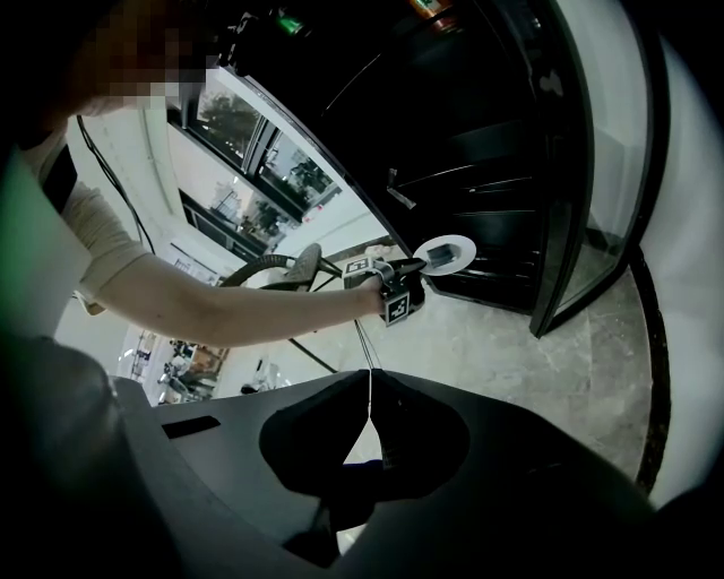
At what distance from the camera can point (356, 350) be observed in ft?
2.70

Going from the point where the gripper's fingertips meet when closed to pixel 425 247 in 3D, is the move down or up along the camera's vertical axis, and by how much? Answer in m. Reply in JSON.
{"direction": "up", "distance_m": 0.165}

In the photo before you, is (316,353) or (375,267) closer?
(375,267)

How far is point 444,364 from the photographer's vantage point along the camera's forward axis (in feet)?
1.76

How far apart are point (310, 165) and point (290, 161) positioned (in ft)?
0.58

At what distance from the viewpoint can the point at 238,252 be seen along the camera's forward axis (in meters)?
2.89

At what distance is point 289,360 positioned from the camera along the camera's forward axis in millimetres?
1204

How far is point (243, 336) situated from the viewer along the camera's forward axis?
0.678ft

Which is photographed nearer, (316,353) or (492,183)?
(492,183)

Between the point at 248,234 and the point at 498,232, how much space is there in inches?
118.50

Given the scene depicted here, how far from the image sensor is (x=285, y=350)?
1.32 meters

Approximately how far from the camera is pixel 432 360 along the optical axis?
568 millimetres

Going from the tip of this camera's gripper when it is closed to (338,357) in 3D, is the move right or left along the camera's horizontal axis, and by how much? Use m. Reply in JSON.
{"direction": "left", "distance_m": 0.166}

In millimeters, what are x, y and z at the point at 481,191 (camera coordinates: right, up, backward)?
(351, 317, -447)

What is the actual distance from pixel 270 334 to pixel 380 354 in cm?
57.1

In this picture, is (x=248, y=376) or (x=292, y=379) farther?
(x=248, y=376)

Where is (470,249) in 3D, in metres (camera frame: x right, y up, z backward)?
(0.228, 0.096, -0.358)

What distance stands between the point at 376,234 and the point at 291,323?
87.5 cm

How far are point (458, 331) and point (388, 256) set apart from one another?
62.3cm

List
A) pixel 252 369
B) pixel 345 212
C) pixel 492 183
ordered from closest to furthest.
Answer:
pixel 492 183 → pixel 345 212 → pixel 252 369

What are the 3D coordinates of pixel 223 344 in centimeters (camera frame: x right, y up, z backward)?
(-21.1, -7.6, -19.5)

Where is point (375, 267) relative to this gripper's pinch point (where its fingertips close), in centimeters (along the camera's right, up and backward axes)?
(1.5, 10.0, -23.1)

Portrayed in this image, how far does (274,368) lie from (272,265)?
0.95m

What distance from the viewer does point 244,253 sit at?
9.347 ft

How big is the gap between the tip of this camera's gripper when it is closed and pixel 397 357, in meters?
0.61

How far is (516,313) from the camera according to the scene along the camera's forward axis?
0.45 m

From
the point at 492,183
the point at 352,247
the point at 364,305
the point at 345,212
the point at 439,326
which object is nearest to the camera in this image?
the point at 364,305
